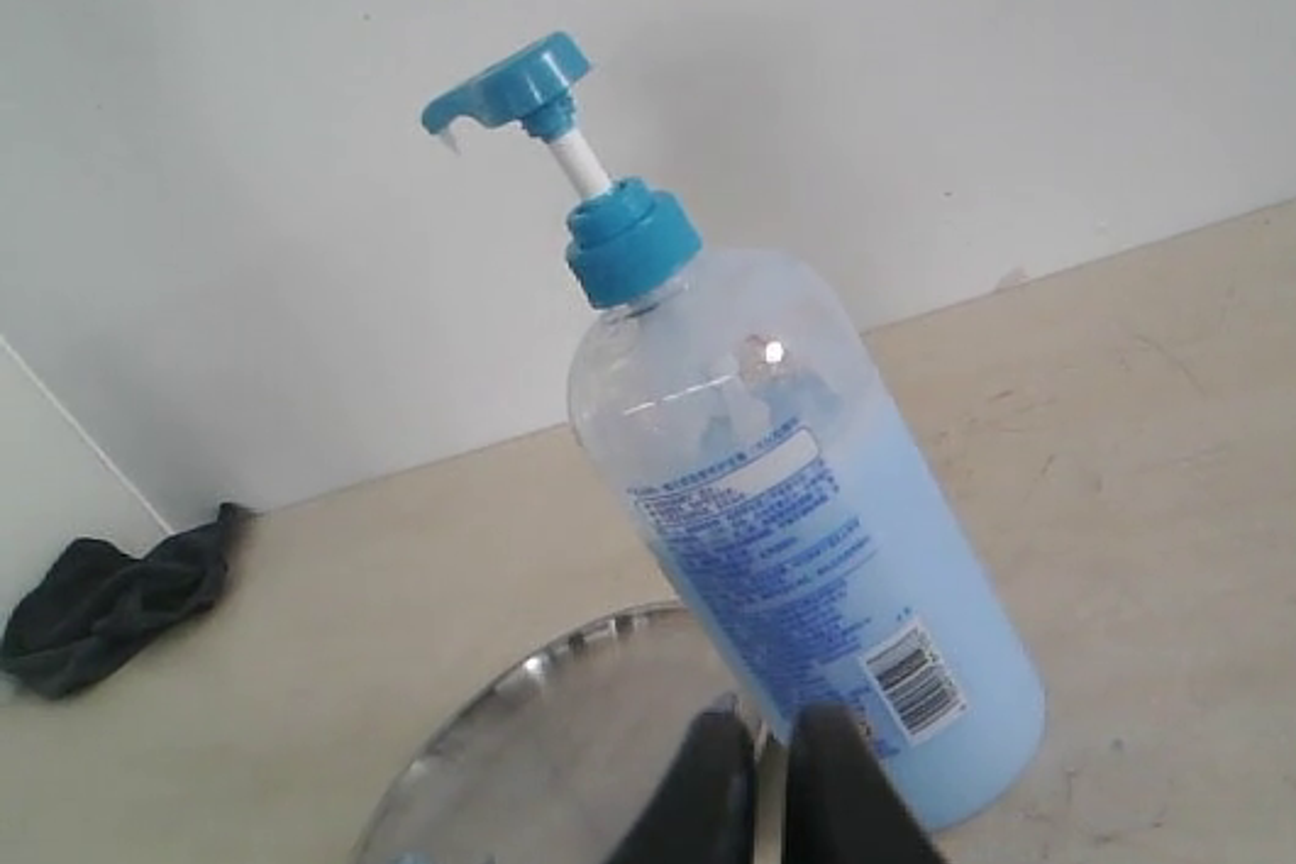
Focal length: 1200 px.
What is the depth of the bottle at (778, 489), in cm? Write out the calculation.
Physical size ≈ 25.7 cm
Endpoints: (522, 51), (968, 814)
Size in the image = √((968 - 522)² + (814 - 51)²) = 884 px
Distance = focal length × physical size / size in the image = 1200 × 25.7 / 884 = 34.9 cm
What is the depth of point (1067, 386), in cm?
57.5
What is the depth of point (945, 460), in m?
0.577
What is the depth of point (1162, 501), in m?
0.466
